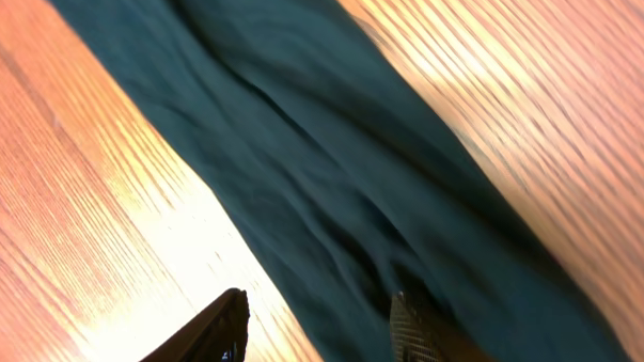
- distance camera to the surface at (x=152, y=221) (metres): 0.226
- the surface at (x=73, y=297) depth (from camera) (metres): 0.255
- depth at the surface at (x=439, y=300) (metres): 0.179
